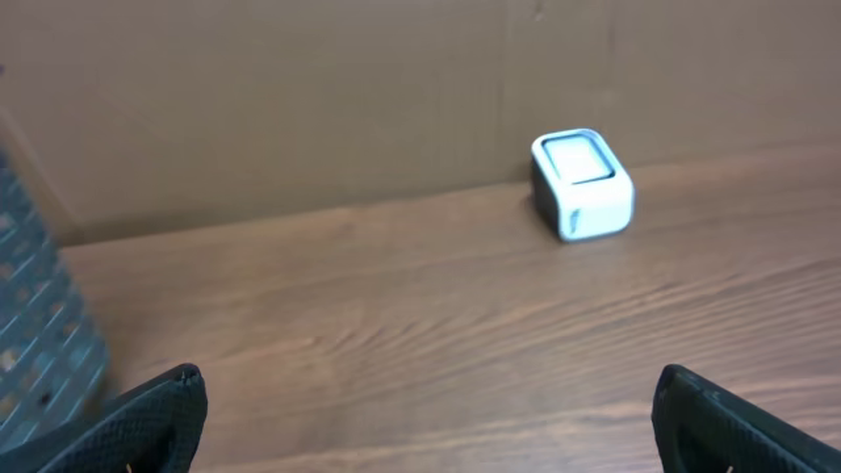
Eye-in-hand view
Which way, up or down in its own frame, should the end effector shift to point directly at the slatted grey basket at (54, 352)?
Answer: Move the gripper down.
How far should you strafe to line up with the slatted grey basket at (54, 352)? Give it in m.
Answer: Something like 0.268 m left.
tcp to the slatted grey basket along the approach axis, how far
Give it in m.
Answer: Around 0.168 m forward.
